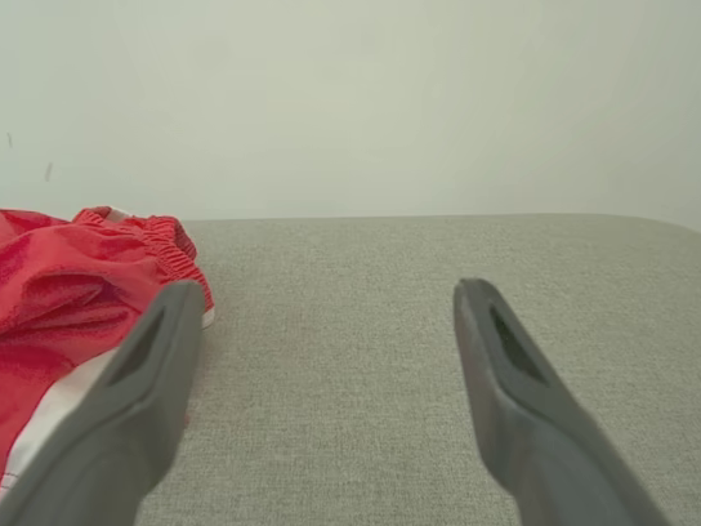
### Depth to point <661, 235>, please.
About 49.6 cm from the camera.

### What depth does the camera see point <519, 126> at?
Maybe 63.3 cm.

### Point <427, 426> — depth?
That's 28.4 cm.

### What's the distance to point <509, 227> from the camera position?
49.8 cm, roughly.

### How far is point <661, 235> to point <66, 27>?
roughly 55.0 cm

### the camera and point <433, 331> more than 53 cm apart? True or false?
False

